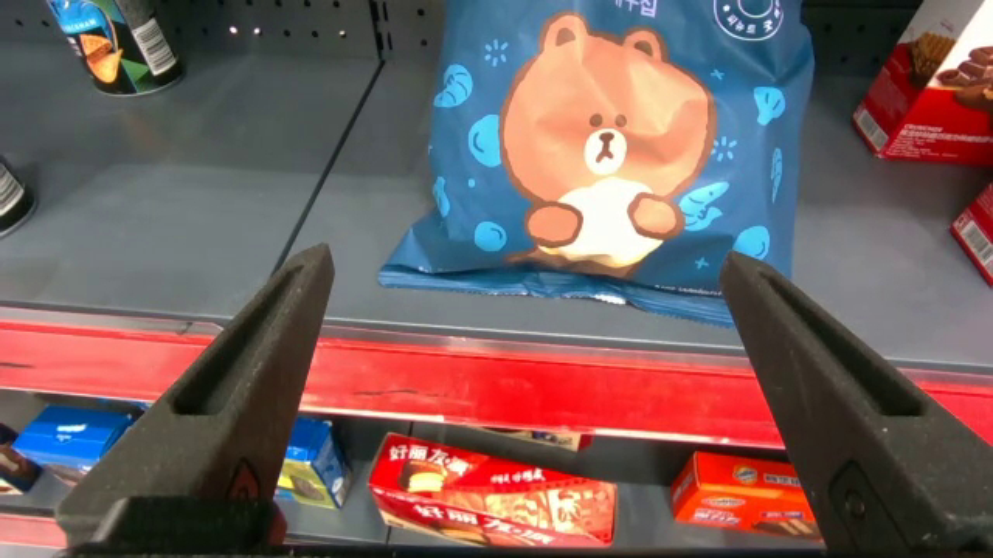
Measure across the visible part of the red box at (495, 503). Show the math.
Real span ~ 21.9 cm
Edge pixels: (370, 474), (612, 530)
Span in pixels = sqrt((612 - 370)**2 + (530 - 474)**2) = 248 px
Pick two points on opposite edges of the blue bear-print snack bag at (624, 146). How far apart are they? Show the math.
Real span ~ 14.2 cm
Edge pixels: (434, 124), (796, 167)
Span in pixels = sqrt((796 - 434)**2 + (167 - 124)**2) = 365 px
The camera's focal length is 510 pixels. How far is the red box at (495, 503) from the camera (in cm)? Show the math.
Depth = focal length * real span / span in pixels = 510 * 21.9 / 248 = 45.0 cm
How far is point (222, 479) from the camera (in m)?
0.07
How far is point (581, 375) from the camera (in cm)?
21.3
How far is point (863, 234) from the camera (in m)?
0.26
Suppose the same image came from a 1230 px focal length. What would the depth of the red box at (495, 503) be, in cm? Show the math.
Depth = focal length * real span / span in pixels = 1230 * 21.9 / 248 = 108.6 cm
